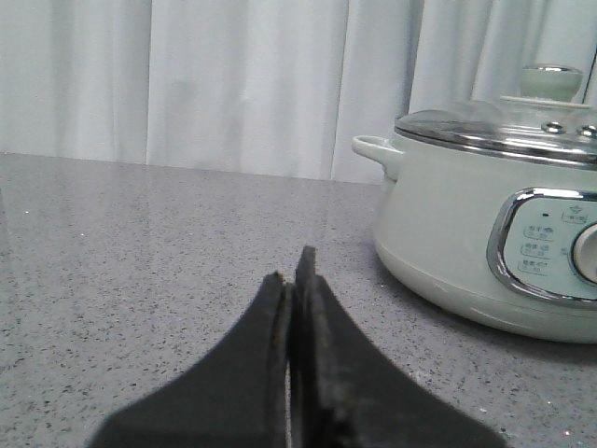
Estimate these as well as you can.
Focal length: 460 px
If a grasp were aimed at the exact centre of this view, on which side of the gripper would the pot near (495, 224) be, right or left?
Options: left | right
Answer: right
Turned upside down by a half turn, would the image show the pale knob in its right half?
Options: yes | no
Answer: no
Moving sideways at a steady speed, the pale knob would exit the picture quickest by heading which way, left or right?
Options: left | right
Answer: right
